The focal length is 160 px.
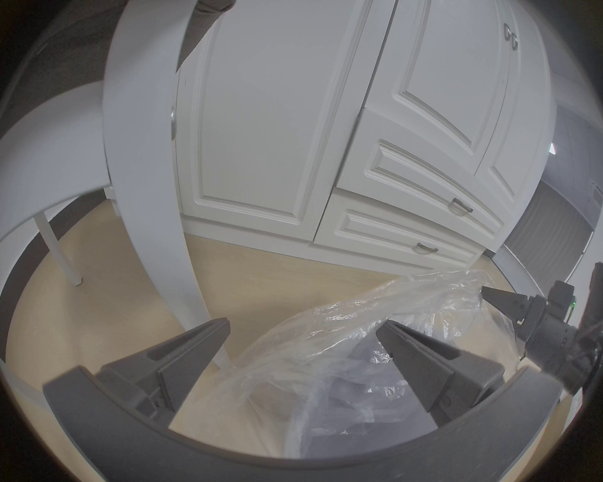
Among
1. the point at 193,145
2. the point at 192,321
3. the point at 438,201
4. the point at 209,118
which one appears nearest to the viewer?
the point at 192,321

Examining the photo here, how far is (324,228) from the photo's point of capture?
0.450m

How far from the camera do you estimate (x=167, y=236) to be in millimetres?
63

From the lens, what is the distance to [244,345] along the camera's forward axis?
0.953 feet

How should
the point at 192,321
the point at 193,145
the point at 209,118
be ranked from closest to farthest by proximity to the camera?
the point at 192,321 → the point at 209,118 → the point at 193,145

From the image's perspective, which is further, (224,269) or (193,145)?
(224,269)

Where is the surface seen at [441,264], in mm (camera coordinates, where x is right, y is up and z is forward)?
(579, -96, 541)

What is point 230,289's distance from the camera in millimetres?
384

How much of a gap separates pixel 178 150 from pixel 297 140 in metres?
0.292

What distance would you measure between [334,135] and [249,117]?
17.9 cm

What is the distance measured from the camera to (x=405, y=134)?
27.4cm

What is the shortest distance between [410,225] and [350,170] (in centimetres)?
26.3

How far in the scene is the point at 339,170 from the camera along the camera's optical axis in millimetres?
346

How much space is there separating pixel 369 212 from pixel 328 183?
138mm

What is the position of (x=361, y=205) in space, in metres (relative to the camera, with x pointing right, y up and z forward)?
(0.155, 0.093, 0.400)

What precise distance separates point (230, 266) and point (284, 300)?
182 millimetres

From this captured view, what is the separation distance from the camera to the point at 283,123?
286 millimetres

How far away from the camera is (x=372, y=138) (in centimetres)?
28.8

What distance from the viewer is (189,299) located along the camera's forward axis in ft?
0.314

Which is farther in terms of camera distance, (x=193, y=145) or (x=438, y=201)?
(x=438, y=201)

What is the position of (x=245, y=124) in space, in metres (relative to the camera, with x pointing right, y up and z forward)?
(-0.117, 0.245, 0.285)

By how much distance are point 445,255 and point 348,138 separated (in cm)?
57.6
